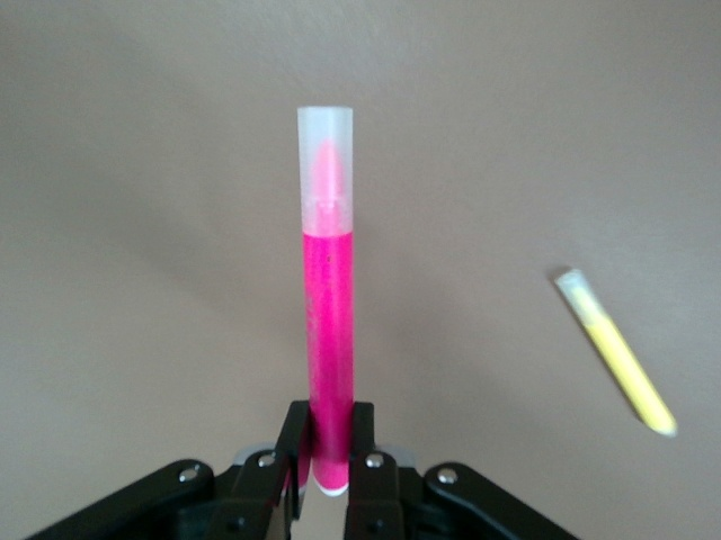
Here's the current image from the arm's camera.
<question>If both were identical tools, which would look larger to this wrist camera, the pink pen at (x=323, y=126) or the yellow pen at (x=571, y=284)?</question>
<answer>the pink pen</answer>
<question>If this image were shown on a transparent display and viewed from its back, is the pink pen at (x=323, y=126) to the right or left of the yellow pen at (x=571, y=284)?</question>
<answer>right</answer>
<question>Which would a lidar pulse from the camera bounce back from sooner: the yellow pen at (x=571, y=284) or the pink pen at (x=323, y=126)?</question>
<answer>the pink pen</answer>
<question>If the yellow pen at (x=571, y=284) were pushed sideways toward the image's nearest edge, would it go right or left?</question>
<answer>right</answer>
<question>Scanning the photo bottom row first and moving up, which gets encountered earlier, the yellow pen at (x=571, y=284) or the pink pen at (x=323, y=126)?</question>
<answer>the yellow pen</answer>
